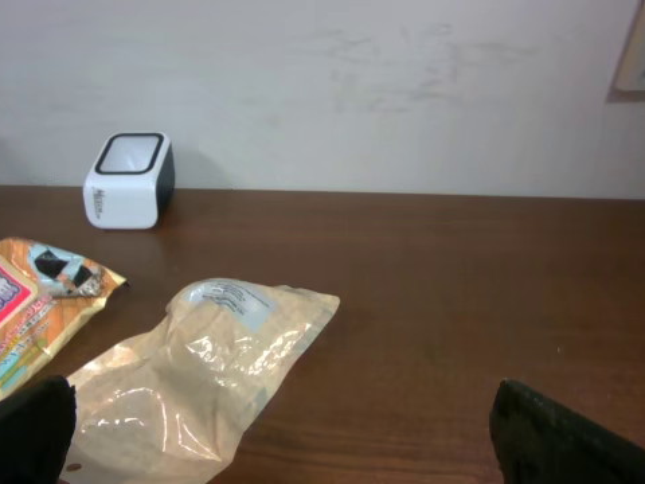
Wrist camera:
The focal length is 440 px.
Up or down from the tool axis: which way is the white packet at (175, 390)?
down
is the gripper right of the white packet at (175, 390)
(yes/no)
yes
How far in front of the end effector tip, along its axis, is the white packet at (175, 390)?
13.2 cm
